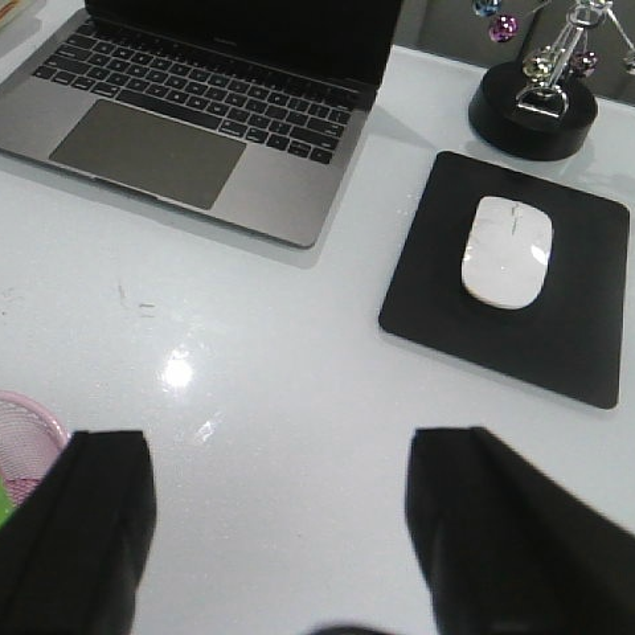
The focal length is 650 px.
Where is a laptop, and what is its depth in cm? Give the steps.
Position in the image: (222, 109)
Opposite edges: (57, 30), (362, 127)
Span in pixels = sqrt((362 - 57)**2 + (127 - 30)**2) = 320 px
Real span ~ 29.8 cm
Depth = focal length * real span / span in pixels = 650 * 29.8 / 320 = 60.5 cm
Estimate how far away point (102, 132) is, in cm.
53.1
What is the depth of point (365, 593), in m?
0.348
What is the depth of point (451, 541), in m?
0.092
